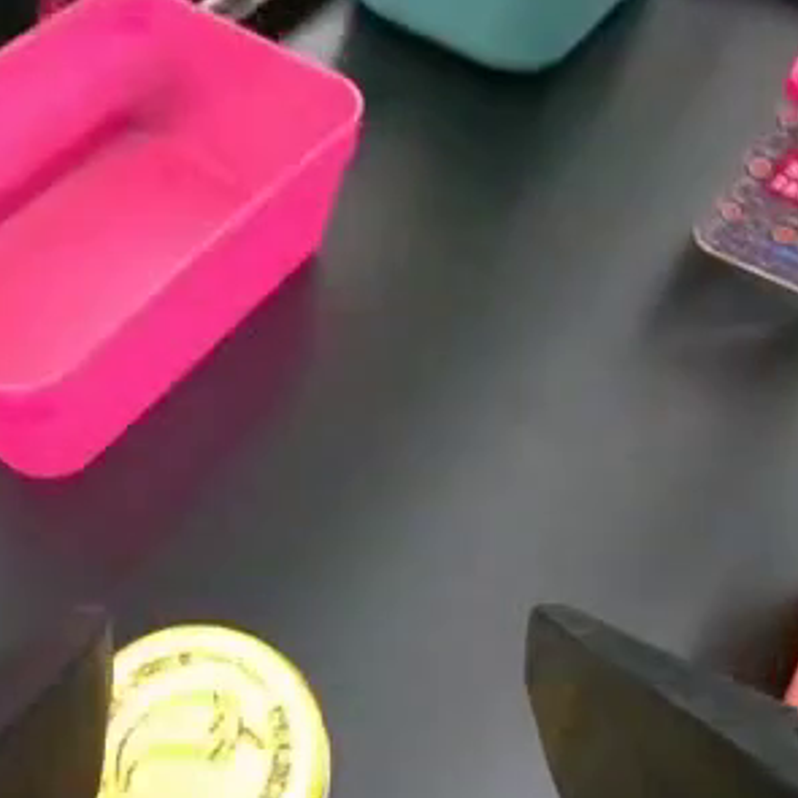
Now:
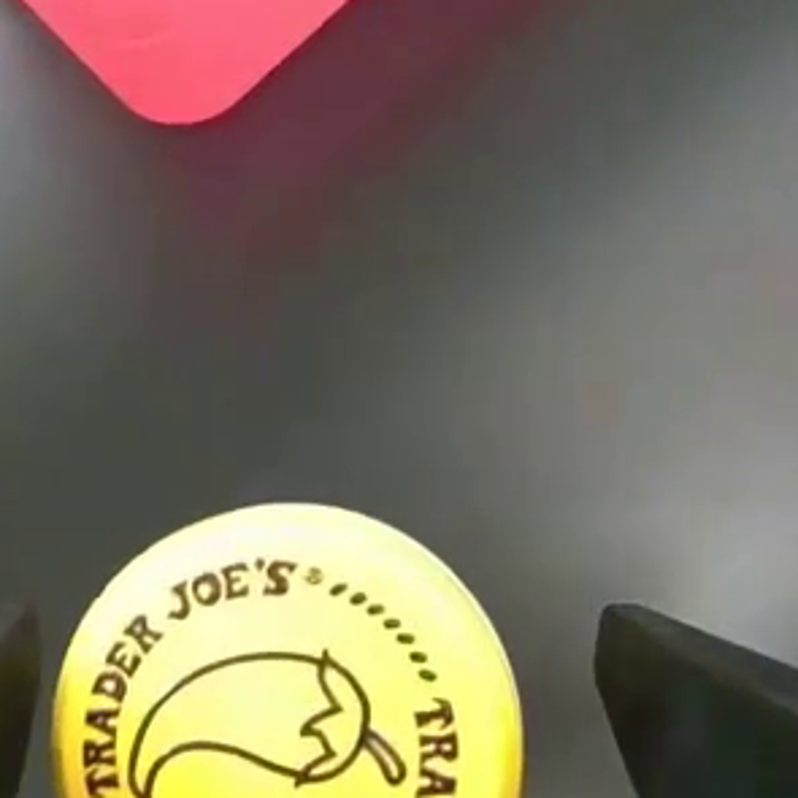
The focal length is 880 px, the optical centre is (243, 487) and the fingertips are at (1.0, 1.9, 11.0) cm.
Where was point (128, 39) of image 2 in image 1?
[6, 427]
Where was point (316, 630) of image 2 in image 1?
[209, 680]
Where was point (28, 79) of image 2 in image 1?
out of view
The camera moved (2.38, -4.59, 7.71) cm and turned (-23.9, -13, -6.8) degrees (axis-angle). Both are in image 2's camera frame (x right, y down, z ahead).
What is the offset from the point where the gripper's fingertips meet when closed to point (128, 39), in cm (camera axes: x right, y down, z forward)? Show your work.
Same point in image 1: (6, 427)
Lens distortion: small
Corrected for the turn = (6, 427) rotated by (23.9, 13, 6.8) degrees = (230, 12)
Parallax in x = 230 − 128 = 102 px
Pixels from centre = 230 − 243 = -13 px
Depth = (focal length × move right − pixels from centre × move ahead) / parallax = (880 × 2.38 − (-13) × 7.71) / 102 = (2094.4 − (-100.23)) / 102 = 2194.63 / 102 = 21.5 cm
Right of the camera ≈ -2.8 cm
Down from the camera ≈ -11.1 cm
From the fingertips = (right, down, depth) − fingertips = (-2.8, -11.1, 21.5) − (1.0, 1.9, 11.0) = (-3.8, -13.0, 10.5) cm
Between the fingers? no
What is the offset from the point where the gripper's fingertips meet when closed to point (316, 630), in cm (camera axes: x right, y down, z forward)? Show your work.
Same point in image 1: (209, 680)
Lens distortion: small
Corrected for the turn = (209, 680) rotated by (23.9, 13, 6.8) degrees = (412, 314)
Parallax in y = 314 − 630 = -316 px
Pixels from centre = 314 − 487 = -173 px
Depth = (focal length × move down − pixels from centre × move ahead) / parallax = (880 × (-4.59) − (-173) × 7.71) / (-316) = (-4039.2 − (-1333.83)) / (-316) = -2705.37 / (-316) = 8.6 cm
Right of the camera = (x − centre x) × depth / focal length = (316 − 243) × 8.6 / 880 = 0.7 cm
Down from the camera = (y − centre y) × depth / focal length = (630 − 487) × 8.6 / 880 = 1.4 cm
From the fingertips = (right, down, depth) − fingertips = (0.7, 1.4, 8.6) − (1.0, 1.9, 11.0) = (-0.3, -0.5, -2.4) cm
Between the fingers? maybe
